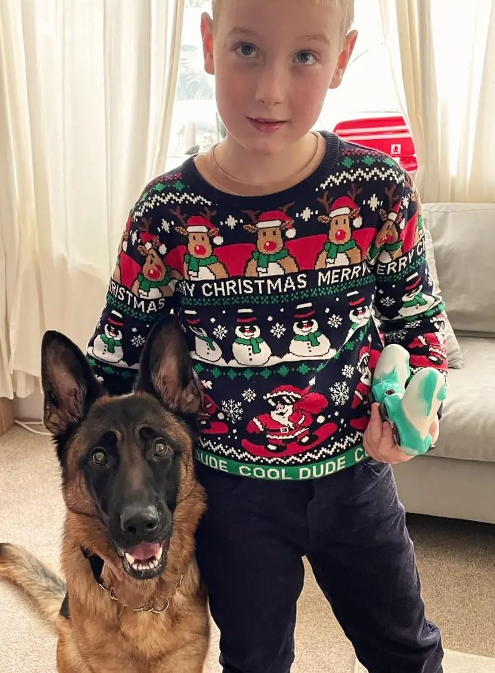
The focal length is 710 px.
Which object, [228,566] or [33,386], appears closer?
[228,566]

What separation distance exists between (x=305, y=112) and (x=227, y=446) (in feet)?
1.64

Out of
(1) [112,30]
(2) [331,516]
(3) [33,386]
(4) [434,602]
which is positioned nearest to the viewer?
(2) [331,516]

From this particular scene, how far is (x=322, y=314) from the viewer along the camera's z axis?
1057 mm

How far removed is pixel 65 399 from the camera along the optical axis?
1121 millimetres

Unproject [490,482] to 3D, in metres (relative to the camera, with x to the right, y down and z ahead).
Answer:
(0.72, 0.43, 2.10)

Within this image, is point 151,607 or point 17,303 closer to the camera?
point 151,607

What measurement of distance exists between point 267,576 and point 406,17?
2.15m

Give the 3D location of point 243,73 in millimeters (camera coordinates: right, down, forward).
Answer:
(-7, -346, 972)

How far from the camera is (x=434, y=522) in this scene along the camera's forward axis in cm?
238

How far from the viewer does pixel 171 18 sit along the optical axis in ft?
8.27

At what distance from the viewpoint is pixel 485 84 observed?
2584 mm

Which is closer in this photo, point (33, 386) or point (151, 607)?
point (151, 607)

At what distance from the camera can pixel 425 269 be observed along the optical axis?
3.77 ft

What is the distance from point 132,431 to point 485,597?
1406 millimetres

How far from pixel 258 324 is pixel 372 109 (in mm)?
2180

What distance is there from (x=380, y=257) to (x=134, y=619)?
0.73m

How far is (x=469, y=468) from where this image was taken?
2.10m

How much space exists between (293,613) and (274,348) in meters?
0.47

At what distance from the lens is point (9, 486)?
2.63 metres

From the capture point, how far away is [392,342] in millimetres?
1188

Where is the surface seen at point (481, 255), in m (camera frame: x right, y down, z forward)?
(0.81, -0.28, 2.54)

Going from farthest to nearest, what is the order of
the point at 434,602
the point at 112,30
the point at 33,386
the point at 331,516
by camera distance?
1. the point at 33,386
2. the point at 112,30
3. the point at 434,602
4. the point at 331,516
